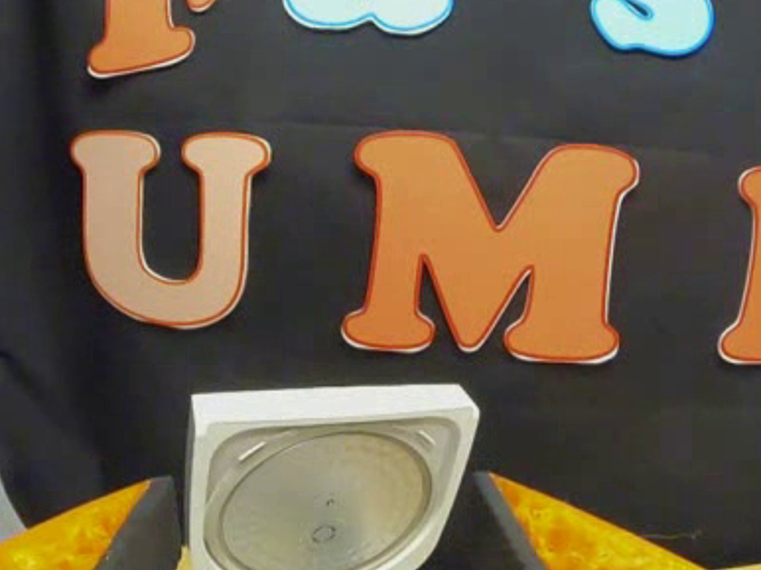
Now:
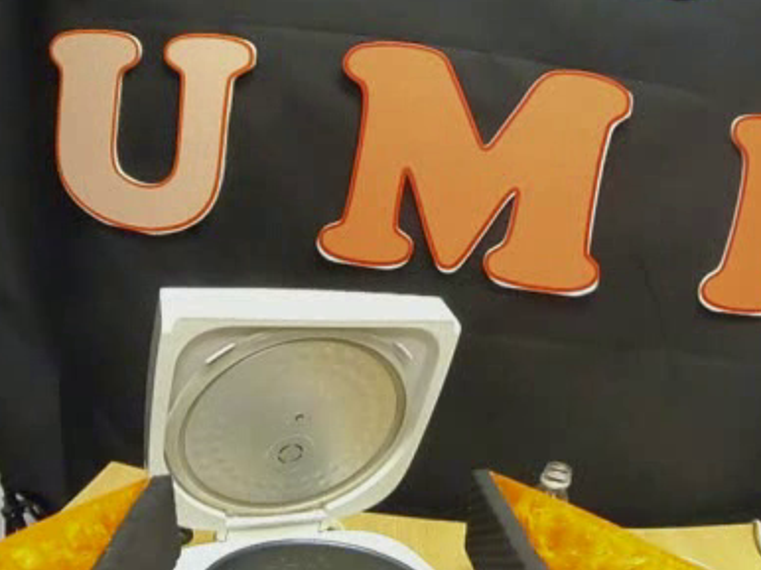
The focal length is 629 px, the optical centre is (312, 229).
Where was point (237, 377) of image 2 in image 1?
[269, 470]
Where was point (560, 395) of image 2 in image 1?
[586, 458]
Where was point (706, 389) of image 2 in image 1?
[733, 439]
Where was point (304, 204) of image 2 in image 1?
[327, 294]
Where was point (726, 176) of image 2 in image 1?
[737, 231]
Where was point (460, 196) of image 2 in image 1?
[476, 277]
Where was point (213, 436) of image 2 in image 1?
[250, 522]
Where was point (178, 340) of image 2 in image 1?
[211, 441]
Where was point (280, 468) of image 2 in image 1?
[315, 547]
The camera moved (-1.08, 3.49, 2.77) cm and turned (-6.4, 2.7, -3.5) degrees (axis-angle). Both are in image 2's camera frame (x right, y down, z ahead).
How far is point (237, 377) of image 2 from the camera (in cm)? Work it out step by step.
In image 1: (269, 470)
Lens distortion: too large to triangulate
Depth by eye ≈ 40.8 cm
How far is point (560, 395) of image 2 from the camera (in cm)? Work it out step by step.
In image 1: (586, 458)
Lens distortion: too large to triangulate
Depth by eye ≈ 73.9 cm
